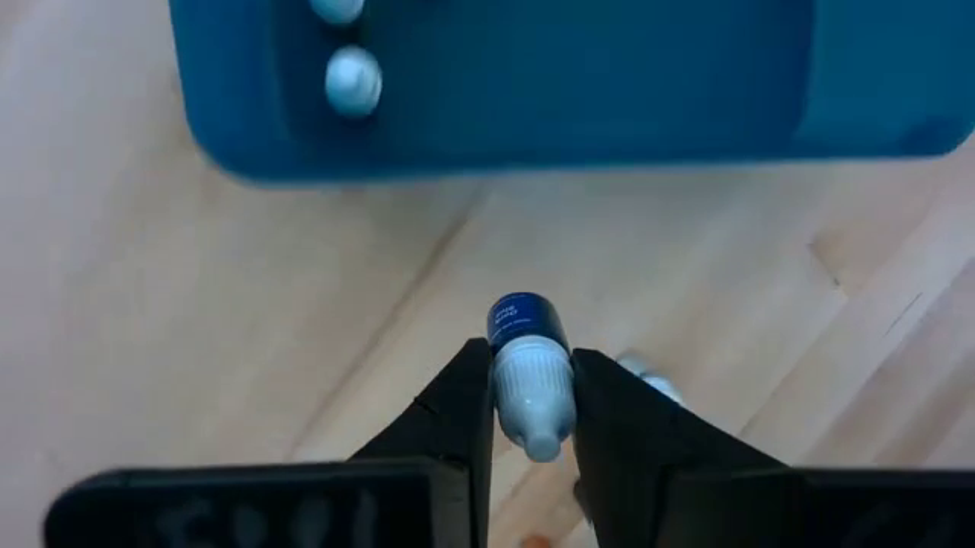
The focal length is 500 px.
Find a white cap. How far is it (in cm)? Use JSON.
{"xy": [354, 75], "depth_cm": 14.7}
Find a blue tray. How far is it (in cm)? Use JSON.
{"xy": [537, 84], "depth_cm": 20.1}
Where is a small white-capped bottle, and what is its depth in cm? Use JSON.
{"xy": [529, 347], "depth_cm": 9.8}
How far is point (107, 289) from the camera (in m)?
0.187
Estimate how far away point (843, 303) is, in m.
0.257
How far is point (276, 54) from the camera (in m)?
0.180
